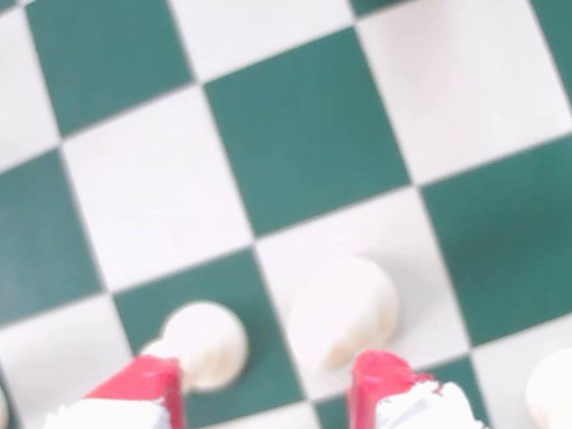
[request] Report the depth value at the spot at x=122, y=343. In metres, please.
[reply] 0.184 metres or so.
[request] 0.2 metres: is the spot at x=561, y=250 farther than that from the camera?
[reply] no
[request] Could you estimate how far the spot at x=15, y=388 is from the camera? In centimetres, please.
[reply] Looks like 19.1 centimetres.
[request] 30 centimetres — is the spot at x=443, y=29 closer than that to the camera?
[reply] yes
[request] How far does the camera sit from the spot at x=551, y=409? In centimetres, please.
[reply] Approximately 14.5 centimetres.
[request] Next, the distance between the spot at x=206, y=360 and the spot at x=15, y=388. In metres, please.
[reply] Estimated: 0.059 metres.
